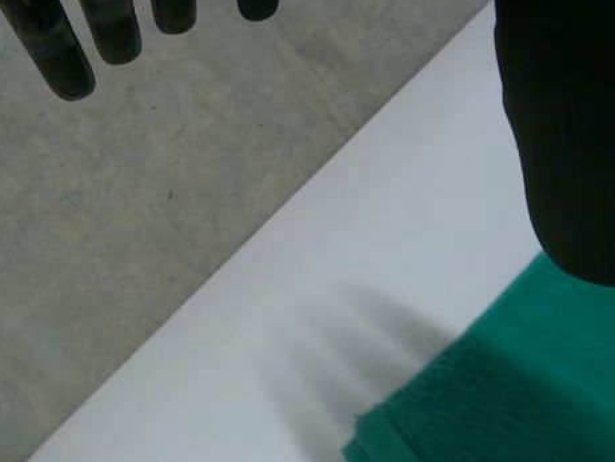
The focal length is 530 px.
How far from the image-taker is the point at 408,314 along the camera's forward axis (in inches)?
12.53

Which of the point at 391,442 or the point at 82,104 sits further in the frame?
the point at 82,104

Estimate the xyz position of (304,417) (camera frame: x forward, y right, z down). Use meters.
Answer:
(0.311, -0.002, 0.109)

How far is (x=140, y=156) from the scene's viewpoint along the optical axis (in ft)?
1.825

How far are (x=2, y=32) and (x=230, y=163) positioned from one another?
0.265 m

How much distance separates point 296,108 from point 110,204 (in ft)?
0.779

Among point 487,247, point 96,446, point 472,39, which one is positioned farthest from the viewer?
point 472,39

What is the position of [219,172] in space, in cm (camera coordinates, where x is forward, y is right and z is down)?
(58.9, -10.0, -6.6)

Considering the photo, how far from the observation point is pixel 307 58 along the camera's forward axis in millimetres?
602

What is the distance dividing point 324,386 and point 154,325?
1.071 ft

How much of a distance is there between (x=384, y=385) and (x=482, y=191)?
15.8 cm

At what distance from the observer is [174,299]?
0.592 metres

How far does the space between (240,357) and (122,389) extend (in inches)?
7.38

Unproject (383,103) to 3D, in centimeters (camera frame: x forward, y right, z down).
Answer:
(64.3, 9.2, -15.6)

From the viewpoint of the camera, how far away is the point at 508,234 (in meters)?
0.315

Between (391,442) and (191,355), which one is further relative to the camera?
(191,355)

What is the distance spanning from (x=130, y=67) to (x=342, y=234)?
0.955ft

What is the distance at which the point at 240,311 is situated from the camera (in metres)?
0.477

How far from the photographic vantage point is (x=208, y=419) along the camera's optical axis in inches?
14.86

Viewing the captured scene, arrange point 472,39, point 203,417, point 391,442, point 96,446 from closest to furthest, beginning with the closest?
point 391,442, point 203,417, point 96,446, point 472,39

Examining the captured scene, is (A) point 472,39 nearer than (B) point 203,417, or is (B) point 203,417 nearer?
(B) point 203,417

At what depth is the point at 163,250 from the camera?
0.580 m

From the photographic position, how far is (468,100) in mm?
489
